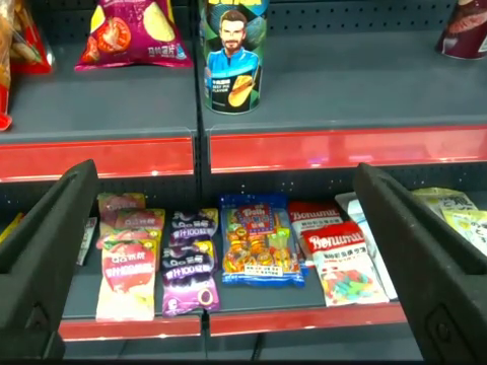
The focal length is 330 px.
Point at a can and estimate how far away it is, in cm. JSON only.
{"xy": [235, 16], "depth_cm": 30.8}
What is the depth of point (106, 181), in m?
0.773
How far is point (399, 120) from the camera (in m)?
0.350
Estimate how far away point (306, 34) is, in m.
0.571
